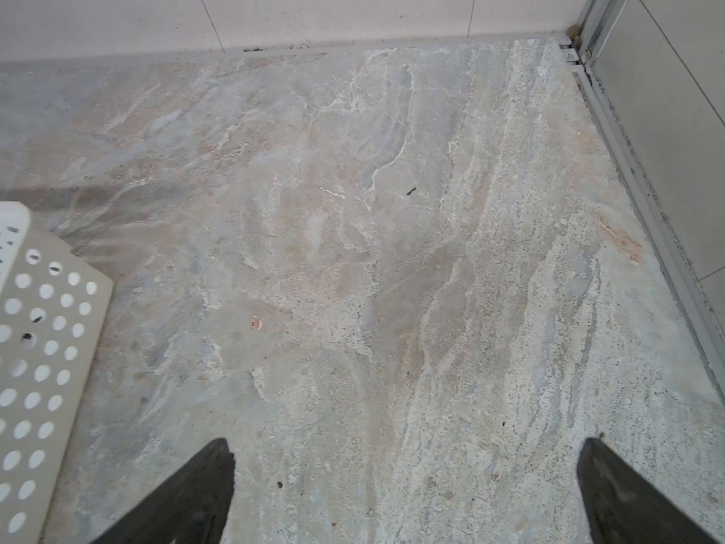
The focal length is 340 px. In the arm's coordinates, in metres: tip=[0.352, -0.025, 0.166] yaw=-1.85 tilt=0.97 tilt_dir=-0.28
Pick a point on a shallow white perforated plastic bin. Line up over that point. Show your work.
Shallow white perforated plastic bin: at (21, 298)
Spot straight below the gripper: (403, 450)
Offset right in the image ≈ -0.233 m
Offset up in the image ≈ 0.077 m
Image right, in the arm's axes = (cos(yaw), sin(yaw)) = (cos(-1.85), sin(-1.85)) = (-0.276, -0.961)
Image up, in the arm's axes = (-sin(yaw), cos(yaw)) = (0.961, -0.276)
Move = offset right · image right + offset up · image up = -0.233 · (-0.276, -0.961) + 0.077 · (0.961, -0.276) = (0.138, 0.203) m
New position = tip + move = (0.352, -0.025) + (0.138, 0.203) = (0.490, 0.178) m
Length of the move = √(0.138² + 0.203²) = 0.245 m
Lined up before moving (within 0.02 m)? 0.245 ≥ 0.02, so no
